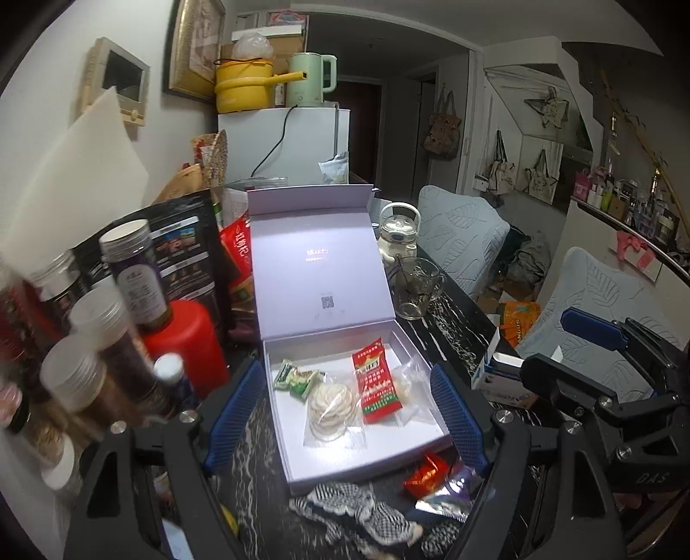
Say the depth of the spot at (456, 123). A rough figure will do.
171 cm or so.
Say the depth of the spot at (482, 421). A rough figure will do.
7 cm or so.
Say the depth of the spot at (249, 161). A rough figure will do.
87 cm or so.
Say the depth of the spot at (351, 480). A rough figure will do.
26 cm or so.
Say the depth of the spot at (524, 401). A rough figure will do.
33 cm or so.
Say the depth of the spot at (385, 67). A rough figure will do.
230 cm or so.
